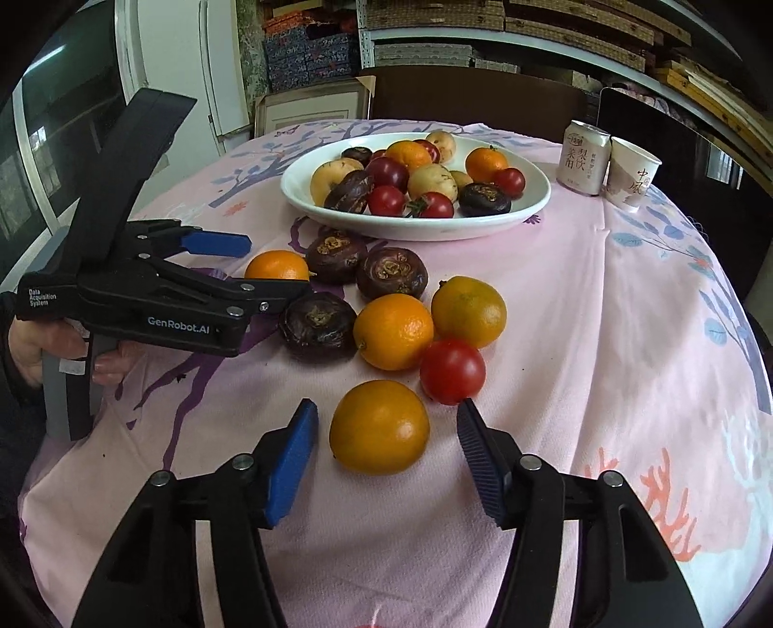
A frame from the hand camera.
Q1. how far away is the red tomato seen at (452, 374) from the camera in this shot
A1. 117 mm, roughly.

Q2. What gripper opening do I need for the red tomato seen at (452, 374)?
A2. Looks like 28 mm.

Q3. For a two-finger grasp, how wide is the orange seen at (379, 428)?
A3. Roughly 36 mm.

